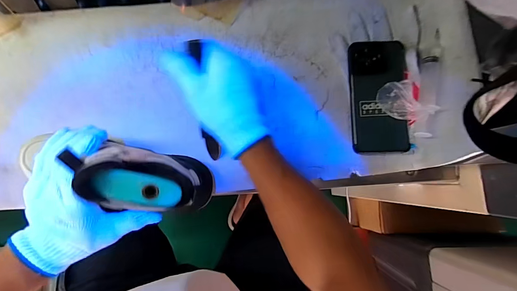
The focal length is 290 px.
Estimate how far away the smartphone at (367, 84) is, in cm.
42.3
